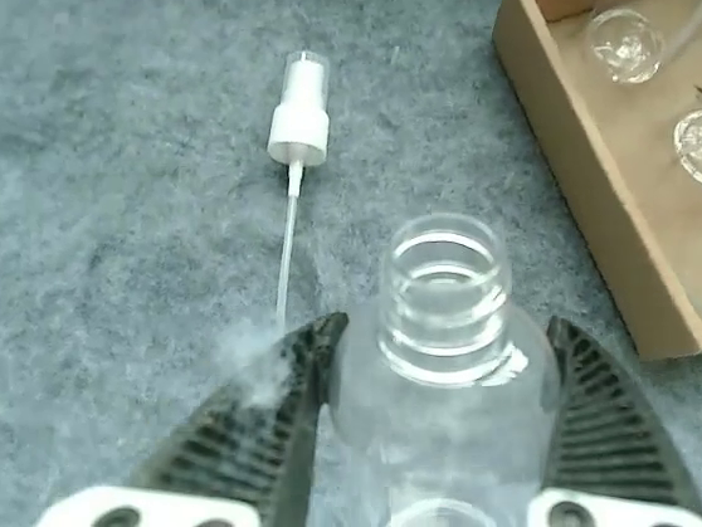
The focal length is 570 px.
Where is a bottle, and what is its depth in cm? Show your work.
Pixel: (445, 381)
Edges: (334, 370), (557, 370)
Size in the image = 557 - 334 = 223 px
Physical size ≈ 4.2 cm
Depth = focal length * physical size / size in the image = 570 * 4.2 / 223 = 10.7 cm
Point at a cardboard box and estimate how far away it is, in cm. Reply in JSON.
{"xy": [695, 259], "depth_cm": 23.4}
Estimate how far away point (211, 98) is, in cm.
23.8
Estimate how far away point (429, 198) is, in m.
0.234
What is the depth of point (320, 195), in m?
0.230
